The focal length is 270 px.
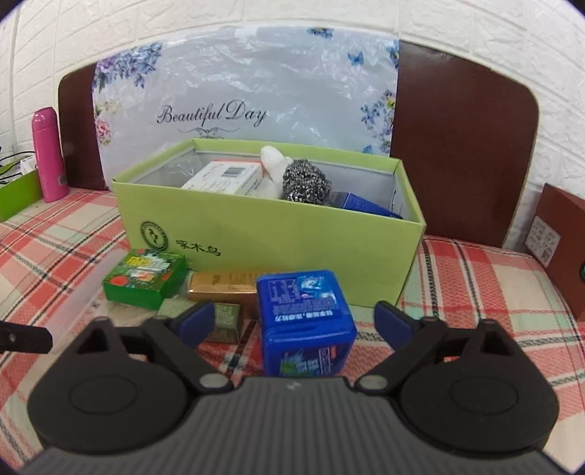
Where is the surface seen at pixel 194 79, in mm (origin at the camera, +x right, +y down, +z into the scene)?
(-130, -208, 301)

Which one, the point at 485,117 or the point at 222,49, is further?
the point at 222,49

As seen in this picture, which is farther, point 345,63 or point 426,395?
point 345,63

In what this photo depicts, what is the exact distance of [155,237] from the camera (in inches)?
9.31

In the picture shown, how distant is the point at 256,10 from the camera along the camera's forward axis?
0.856ft

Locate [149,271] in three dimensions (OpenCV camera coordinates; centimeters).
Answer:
(-12.0, 2.9, 20.3)

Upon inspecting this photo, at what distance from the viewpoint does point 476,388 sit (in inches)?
1.77

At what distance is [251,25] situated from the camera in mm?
266

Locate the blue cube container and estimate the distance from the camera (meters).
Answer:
[305,322], 0.144 meters

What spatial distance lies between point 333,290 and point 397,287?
0.067 meters

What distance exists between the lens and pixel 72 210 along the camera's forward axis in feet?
1.128

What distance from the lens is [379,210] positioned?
22.7 centimetres

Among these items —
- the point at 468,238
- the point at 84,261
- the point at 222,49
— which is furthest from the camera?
the point at 468,238

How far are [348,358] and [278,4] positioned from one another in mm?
396

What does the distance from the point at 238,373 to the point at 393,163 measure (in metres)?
0.269

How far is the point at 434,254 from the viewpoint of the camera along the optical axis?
0.283 m

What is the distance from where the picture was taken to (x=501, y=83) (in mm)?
220

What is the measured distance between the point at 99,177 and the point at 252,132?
336mm
